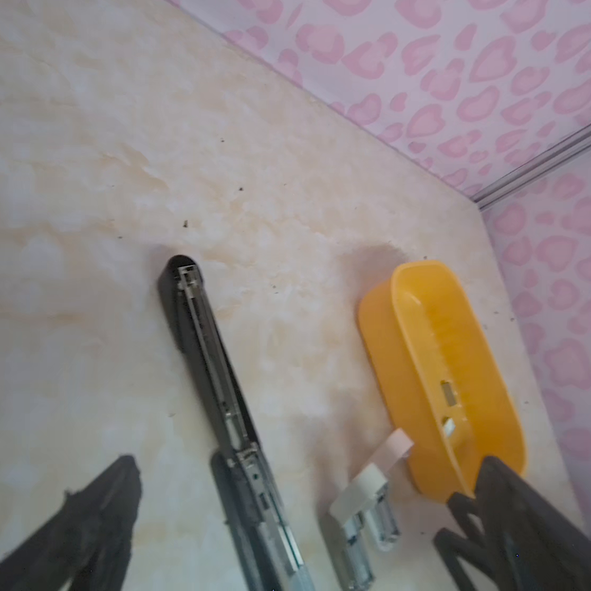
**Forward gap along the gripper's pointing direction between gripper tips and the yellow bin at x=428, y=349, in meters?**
0.319 m

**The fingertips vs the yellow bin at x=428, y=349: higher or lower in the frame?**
Lower

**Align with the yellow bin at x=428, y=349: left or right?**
Right

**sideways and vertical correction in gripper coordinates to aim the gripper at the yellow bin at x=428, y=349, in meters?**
0.171 m to the right, 0.211 m down

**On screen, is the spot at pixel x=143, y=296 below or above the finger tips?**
Above

